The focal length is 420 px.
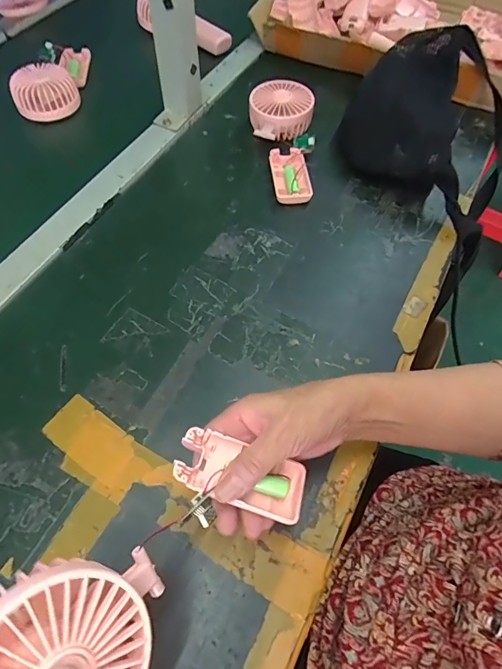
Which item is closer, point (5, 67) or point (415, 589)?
point (415, 589)

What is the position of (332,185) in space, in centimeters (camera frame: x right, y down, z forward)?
(10.8, -19.7, 55.0)

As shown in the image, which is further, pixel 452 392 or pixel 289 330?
pixel 289 330

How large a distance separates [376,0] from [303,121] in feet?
1.214

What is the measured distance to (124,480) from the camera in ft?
1.162

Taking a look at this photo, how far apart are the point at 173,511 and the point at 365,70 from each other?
0.699 m

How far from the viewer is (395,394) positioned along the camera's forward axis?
1.041 feet

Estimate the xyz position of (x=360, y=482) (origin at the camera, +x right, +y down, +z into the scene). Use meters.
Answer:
(0.093, 0.125, 0.352)

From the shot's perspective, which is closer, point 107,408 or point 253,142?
point 107,408

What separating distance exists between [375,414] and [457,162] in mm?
465

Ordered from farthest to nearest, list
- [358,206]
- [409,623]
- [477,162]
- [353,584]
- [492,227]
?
[492,227]
[477,162]
[358,206]
[353,584]
[409,623]

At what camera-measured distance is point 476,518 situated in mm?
338

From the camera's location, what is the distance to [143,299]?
45.4 cm

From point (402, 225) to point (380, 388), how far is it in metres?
0.275

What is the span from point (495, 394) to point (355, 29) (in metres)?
0.697

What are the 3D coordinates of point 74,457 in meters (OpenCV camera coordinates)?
(-0.154, 0.107, 0.364)

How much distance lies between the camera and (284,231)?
500 millimetres

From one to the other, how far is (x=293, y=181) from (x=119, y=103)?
317 mm

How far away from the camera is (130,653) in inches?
8.12

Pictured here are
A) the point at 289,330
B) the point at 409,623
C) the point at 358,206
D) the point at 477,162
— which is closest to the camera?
the point at 409,623

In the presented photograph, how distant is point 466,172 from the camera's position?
0.602 meters

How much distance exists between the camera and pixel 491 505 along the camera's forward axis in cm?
34.3

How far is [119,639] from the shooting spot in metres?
0.204
